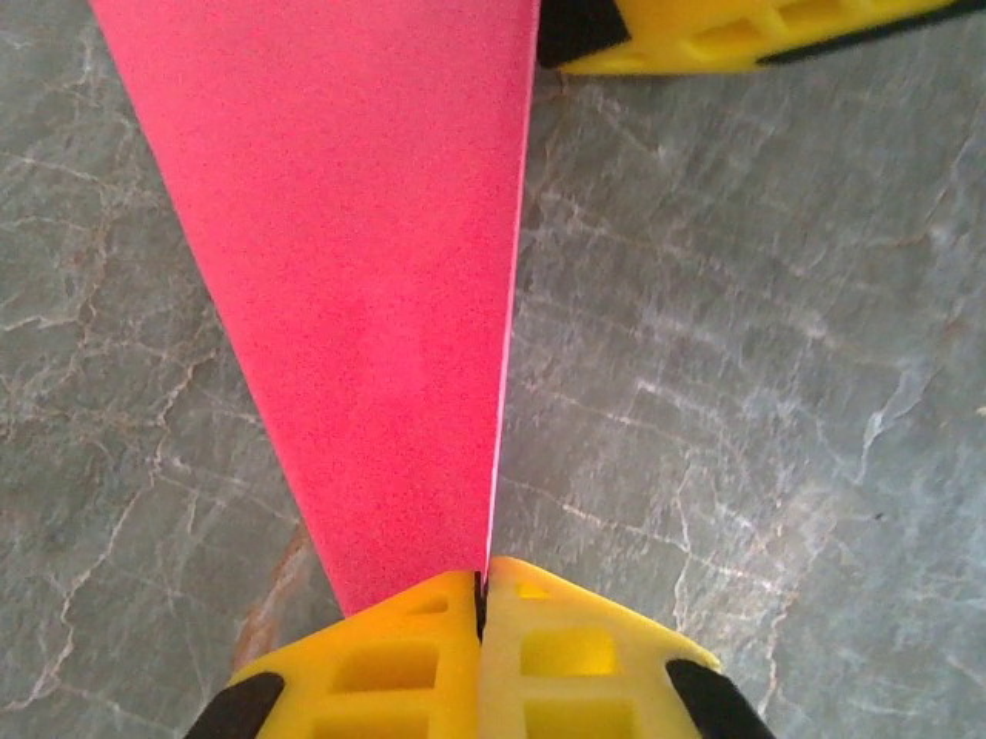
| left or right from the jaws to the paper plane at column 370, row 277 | Left |
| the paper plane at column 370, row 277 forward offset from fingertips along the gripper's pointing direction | 1.5 inches |
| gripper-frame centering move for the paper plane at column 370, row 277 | Left by 0.9 inches and up by 1.5 inches |
